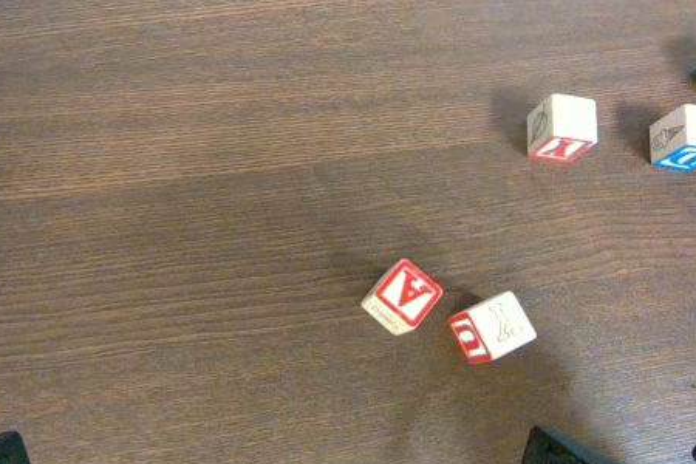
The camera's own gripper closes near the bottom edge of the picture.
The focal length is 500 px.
Question: How far off are the gripper fingertips from the red-lettered block at 399,300? Tell me briefly.
Answer: Roughly 19.7 cm.

Question: Would moving the gripper 20 cm in its pointing direction leave it still before the blue-marked cube at 689,133?
Answer: Yes.

Question: Relative to the gripper, how far over to the left or right is the blue-marked cube at 689,133? Tell me briefly.
Answer: About 26.7 cm right, I think.

